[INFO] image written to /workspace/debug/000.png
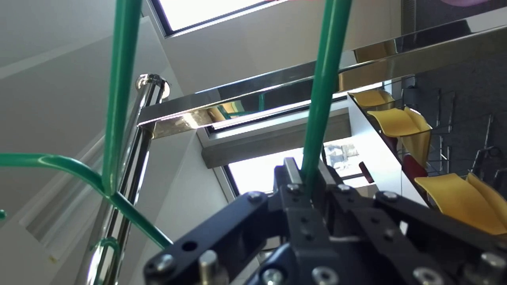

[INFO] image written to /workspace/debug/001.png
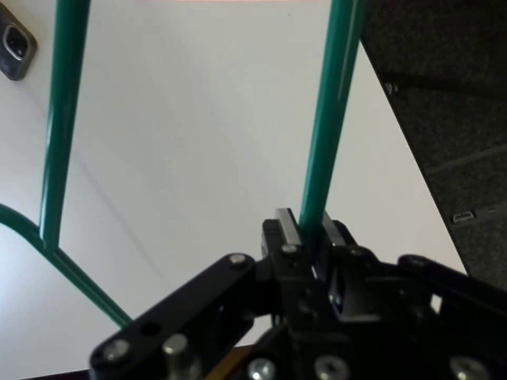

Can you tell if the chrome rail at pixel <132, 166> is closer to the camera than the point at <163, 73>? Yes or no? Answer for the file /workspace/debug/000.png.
yes
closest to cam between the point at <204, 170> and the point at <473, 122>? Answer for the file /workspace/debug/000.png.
the point at <473, 122>
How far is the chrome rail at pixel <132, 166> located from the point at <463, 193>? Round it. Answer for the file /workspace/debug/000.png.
1.9 m
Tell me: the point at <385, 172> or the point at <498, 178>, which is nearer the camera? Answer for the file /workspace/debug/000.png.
the point at <498, 178>
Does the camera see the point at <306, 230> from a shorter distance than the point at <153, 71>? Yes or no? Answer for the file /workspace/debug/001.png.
yes
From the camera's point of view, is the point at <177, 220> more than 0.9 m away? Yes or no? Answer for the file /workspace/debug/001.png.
no
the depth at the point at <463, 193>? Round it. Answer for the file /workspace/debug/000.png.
1.6 m
